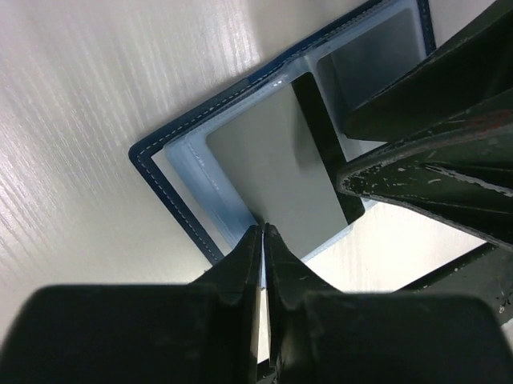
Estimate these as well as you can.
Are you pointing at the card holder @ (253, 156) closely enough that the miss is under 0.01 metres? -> no
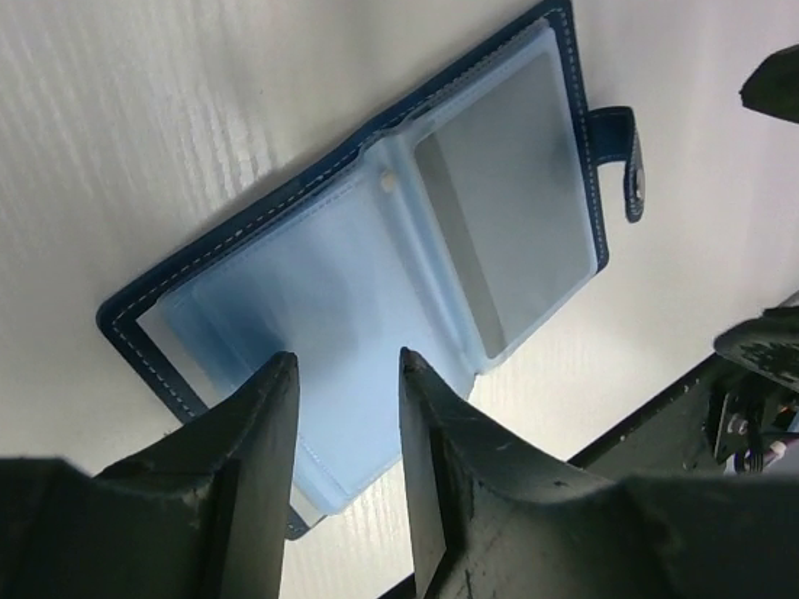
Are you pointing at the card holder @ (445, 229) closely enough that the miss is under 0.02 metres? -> no
